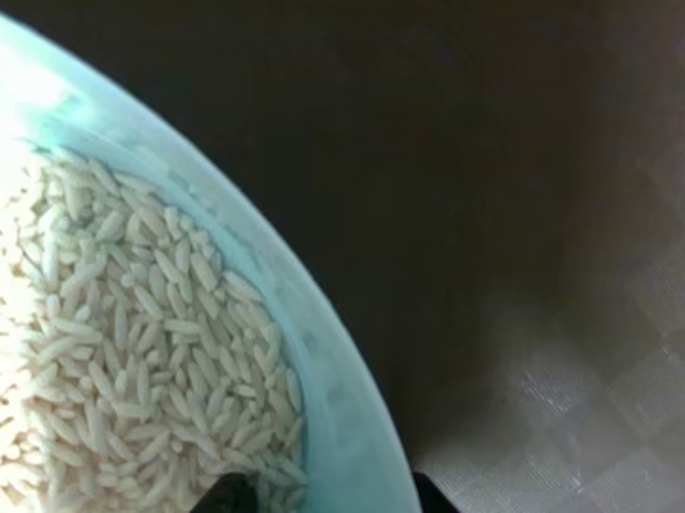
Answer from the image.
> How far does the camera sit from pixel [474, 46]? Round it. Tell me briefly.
I'd estimate 4 in.
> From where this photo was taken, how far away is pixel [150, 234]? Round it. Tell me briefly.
3 in from the camera.
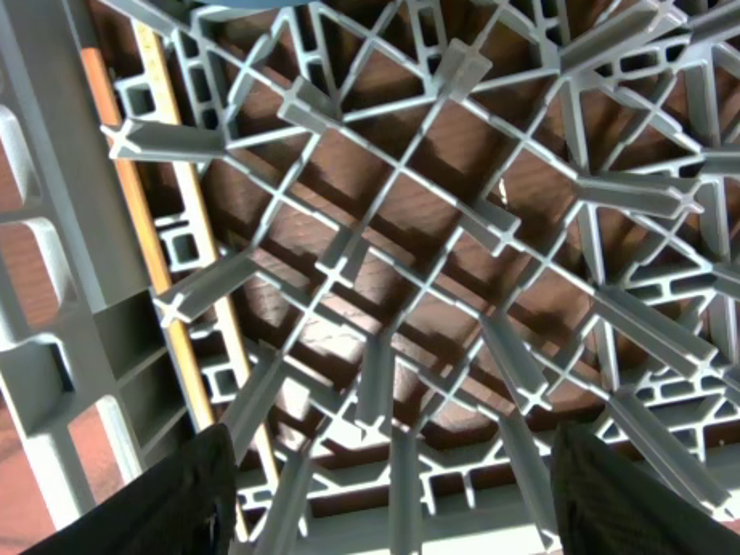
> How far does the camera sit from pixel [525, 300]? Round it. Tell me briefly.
I'd estimate 10 in.
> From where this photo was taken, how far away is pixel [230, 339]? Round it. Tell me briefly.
10 in from the camera.
